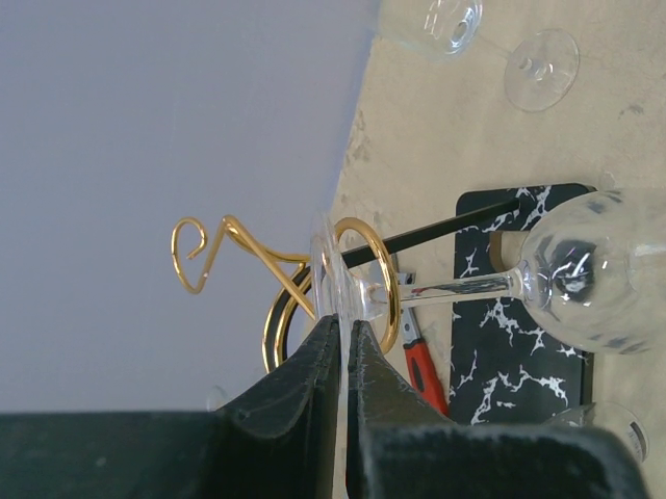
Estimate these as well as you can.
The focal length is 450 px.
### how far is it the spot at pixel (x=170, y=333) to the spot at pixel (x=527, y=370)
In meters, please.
~0.468 m

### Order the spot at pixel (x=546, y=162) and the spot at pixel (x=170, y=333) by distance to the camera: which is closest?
the spot at pixel (x=546, y=162)

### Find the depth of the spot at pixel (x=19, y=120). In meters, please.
~0.456 m

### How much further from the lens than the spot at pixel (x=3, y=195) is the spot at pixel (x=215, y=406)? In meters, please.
~0.253 m

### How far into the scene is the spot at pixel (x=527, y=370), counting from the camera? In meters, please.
~0.386 m

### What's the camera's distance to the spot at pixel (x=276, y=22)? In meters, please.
~0.540 m

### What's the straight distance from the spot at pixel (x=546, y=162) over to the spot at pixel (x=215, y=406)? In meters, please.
~0.605 m

